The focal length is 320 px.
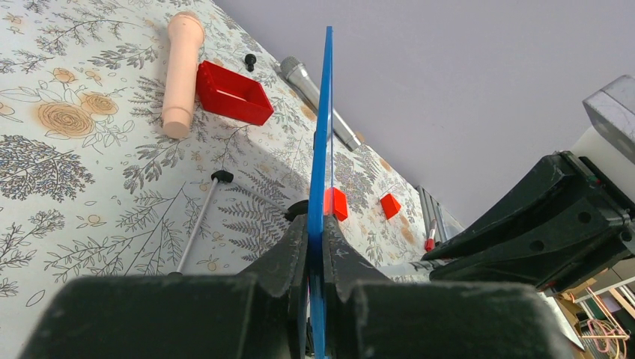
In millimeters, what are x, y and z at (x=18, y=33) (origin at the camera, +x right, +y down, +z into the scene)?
(-275, -137, 292)

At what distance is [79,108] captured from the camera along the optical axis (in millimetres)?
286

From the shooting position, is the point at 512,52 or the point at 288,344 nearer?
the point at 288,344

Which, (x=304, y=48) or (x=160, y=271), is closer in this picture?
(x=160, y=271)

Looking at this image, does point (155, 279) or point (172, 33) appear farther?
point (172, 33)

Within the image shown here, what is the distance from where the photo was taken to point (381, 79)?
2.381ft

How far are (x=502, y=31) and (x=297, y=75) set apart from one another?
16.76 inches

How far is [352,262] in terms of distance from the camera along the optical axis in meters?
0.090

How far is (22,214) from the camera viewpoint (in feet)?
0.682

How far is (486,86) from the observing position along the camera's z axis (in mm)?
703

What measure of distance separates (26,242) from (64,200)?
39 millimetres

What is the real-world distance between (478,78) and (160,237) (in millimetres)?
700

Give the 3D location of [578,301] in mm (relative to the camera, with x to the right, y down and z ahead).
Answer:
(2569, 1178, 3151)

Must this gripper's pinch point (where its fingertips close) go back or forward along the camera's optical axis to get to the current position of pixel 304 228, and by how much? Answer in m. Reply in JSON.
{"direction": "back", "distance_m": 0.028}

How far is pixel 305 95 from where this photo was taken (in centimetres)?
66.5

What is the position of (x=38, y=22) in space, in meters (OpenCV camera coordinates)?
(-0.278, -0.160, 0.316)

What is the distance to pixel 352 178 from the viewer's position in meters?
0.596

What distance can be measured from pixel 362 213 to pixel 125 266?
371 millimetres

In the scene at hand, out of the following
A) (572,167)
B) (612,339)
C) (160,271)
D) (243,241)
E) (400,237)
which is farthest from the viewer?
(612,339)

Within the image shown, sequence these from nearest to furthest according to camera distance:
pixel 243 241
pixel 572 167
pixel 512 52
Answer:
pixel 572 167 → pixel 243 241 → pixel 512 52

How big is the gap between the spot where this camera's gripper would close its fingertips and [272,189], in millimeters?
266

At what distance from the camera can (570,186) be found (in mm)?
213

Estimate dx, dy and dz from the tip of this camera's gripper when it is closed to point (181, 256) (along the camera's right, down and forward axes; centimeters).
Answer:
(-11.2, 4.2, 11.7)

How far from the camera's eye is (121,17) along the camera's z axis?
415 mm

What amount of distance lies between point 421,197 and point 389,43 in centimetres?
36.8

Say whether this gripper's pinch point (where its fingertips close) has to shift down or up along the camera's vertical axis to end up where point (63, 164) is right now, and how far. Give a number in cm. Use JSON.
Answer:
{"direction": "up", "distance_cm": 3.3}

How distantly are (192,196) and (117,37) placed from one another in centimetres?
23.3
